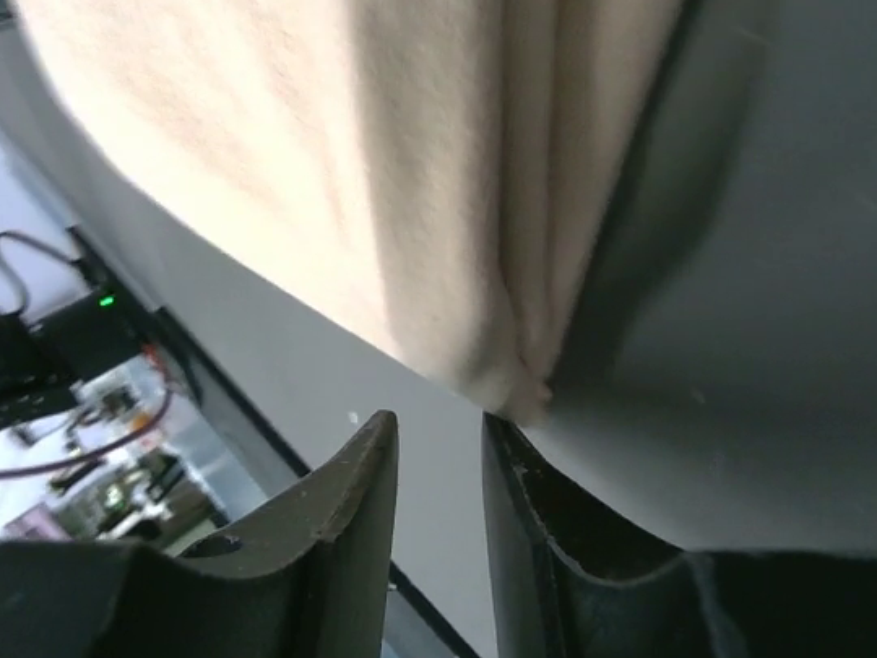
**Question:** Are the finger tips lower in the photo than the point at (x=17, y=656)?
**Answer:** no

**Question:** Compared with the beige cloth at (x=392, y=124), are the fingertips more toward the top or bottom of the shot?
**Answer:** bottom

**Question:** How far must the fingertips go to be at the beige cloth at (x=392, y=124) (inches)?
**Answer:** approx. 3.3 inches

